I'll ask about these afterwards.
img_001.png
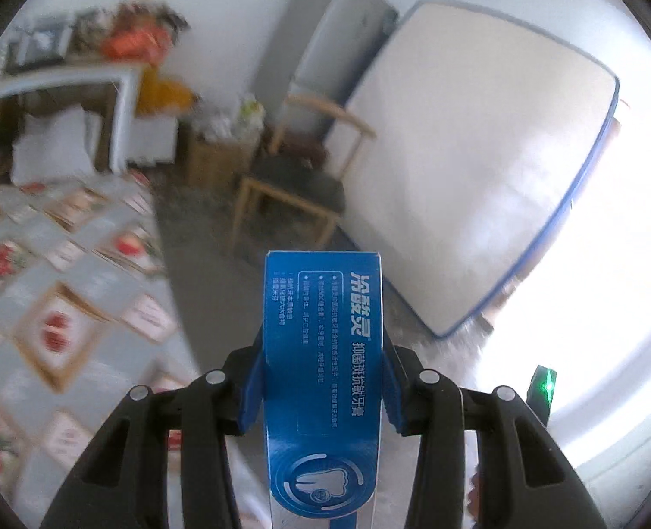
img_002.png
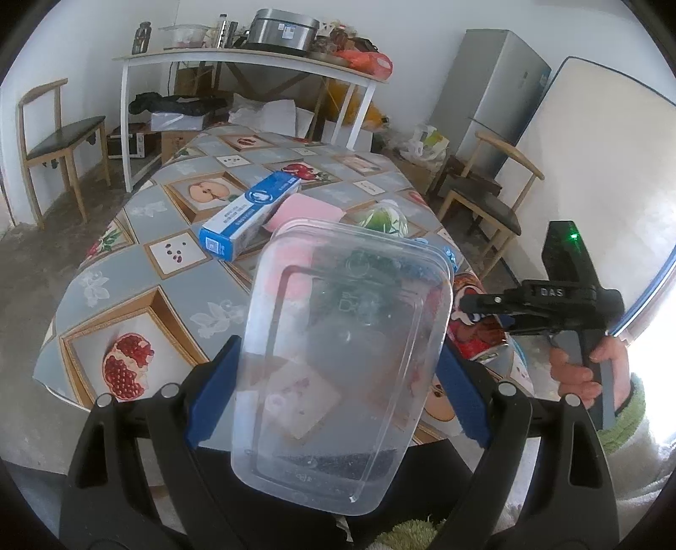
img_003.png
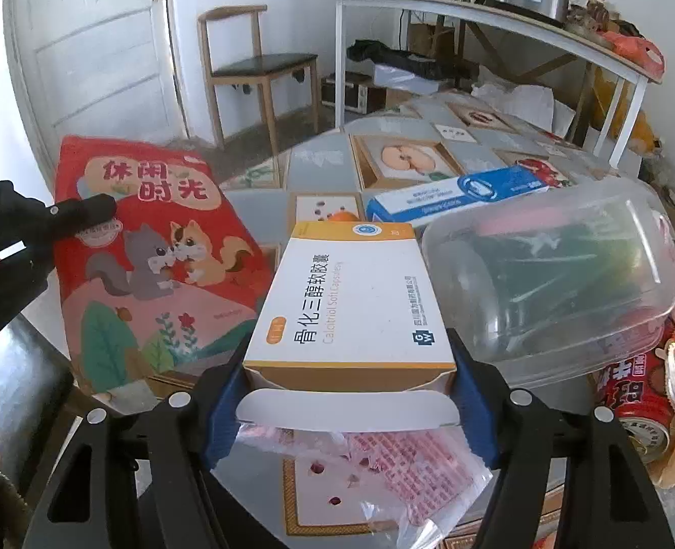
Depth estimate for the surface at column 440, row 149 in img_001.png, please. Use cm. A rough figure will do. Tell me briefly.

Somewhere near 121 cm.

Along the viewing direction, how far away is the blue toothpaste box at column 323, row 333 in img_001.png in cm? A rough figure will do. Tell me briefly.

10 cm from the camera.

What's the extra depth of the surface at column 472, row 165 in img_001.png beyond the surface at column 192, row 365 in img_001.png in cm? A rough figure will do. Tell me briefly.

81 cm behind.

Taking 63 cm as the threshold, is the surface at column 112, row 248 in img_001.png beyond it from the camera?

no

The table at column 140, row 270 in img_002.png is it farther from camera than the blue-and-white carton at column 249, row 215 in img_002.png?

no

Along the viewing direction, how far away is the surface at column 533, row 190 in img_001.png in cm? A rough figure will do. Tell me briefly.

About 91 cm.

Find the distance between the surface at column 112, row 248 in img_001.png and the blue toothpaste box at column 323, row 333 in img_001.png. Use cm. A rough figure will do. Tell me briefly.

Close to 42 cm.

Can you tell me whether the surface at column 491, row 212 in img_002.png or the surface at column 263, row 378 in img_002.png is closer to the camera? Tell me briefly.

The surface at column 263, row 378 in img_002.png is nearer the lens.

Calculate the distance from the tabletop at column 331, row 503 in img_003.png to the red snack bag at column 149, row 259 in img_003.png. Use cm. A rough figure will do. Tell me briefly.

It comes to 16 cm.

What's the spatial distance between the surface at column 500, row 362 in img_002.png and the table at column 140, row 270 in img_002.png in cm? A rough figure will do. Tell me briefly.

Close to 44 cm.

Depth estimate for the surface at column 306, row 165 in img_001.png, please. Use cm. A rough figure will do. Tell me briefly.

Roughly 119 cm from the viewpoint.

